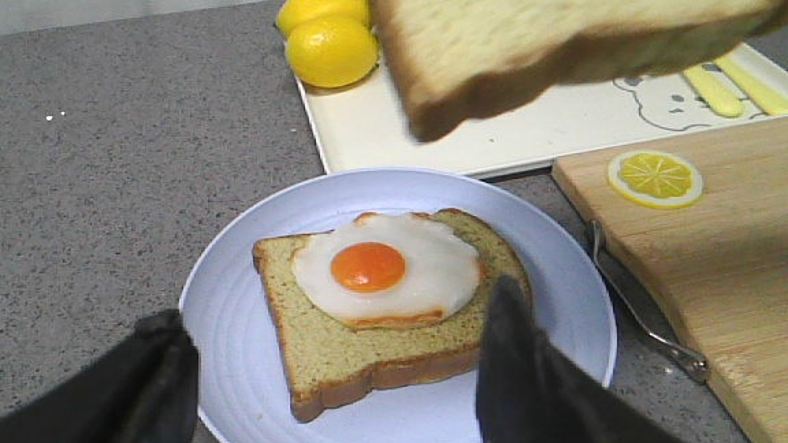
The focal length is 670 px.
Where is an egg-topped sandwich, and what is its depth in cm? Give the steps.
Pixel: (385, 302)
Edge pixels: (278, 332), (524, 269)
Apparent size = sqrt((524 - 278)**2 + (332 - 269)**2) = 254 px
Actual size ~ 13.9 cm
Distance = focal length * actual size / apparent size = 670 * 13.9 / 254 = 36.7 cm
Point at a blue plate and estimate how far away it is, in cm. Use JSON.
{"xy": [256, 420], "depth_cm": 32.3}
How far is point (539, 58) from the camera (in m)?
0.173
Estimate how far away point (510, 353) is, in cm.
10.2
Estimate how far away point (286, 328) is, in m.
0.344
